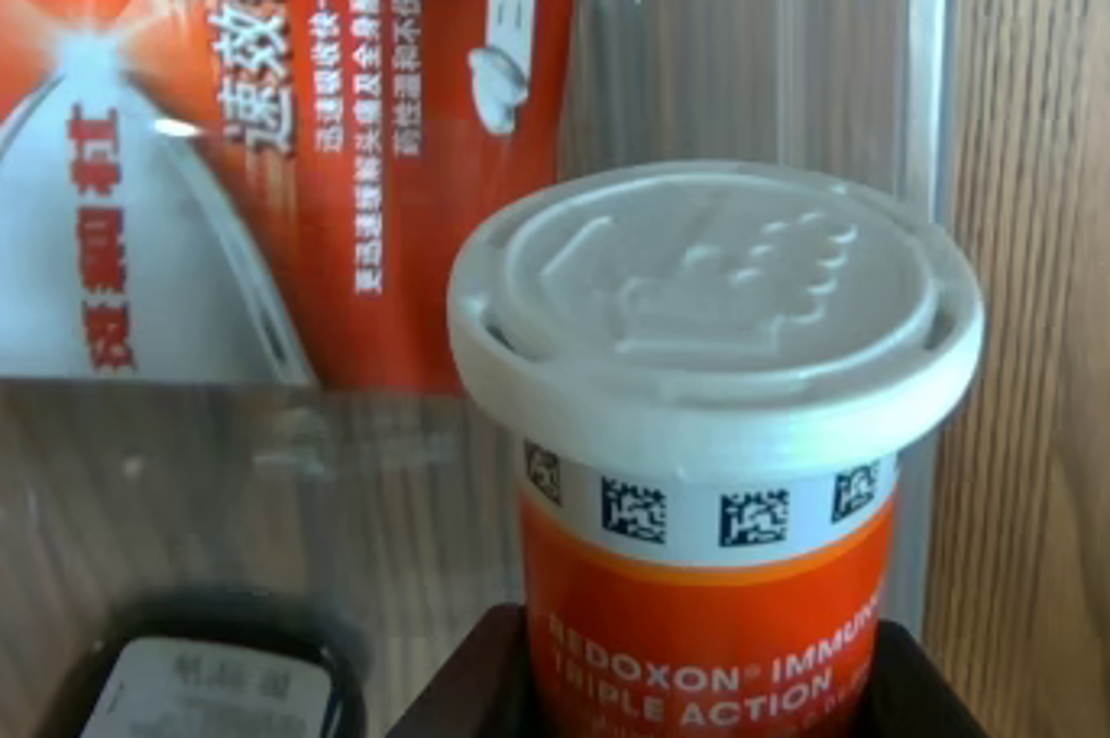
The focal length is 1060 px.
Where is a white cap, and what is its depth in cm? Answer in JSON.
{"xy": [720, 309], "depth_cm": 7.1}
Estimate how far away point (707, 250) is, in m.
0.077
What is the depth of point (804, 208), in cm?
8.2
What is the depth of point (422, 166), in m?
0.143
